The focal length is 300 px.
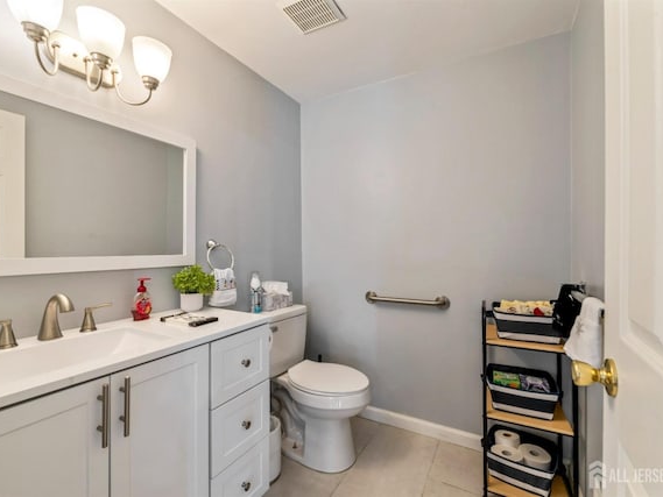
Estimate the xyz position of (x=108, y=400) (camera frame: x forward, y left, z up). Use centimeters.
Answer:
(80, 59, -40)

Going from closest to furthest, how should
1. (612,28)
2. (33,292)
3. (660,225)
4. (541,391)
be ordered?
(660,225) < (612,28) < (33,292) < (541,391)

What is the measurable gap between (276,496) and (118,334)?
106 centimetres

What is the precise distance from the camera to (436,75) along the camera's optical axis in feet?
6.08

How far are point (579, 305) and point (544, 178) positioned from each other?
0.75 meters

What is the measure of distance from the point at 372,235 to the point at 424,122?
0.80m

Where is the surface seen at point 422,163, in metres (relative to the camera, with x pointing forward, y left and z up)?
(1.89, -0.59, 0.55)

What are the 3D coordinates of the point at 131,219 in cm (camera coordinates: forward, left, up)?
(132, 87, 13)

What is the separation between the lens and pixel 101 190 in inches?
48.2

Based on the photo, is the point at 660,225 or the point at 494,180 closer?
the point at 660,225

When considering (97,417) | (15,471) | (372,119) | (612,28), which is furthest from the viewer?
(372,119)

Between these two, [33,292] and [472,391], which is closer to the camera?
[33,292]

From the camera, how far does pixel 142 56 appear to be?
1247 millimetres

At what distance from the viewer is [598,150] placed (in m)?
1.11

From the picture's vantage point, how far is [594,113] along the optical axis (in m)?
1.15

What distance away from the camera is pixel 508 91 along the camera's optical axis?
166cm

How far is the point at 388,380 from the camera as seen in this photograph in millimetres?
2006

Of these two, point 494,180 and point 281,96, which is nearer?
point 494,180

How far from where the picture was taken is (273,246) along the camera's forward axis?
6.74 feet

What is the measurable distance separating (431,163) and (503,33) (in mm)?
736

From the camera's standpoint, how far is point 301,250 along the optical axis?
2320 millimetres

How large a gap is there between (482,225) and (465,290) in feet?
1.32

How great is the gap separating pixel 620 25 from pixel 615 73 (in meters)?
0.08
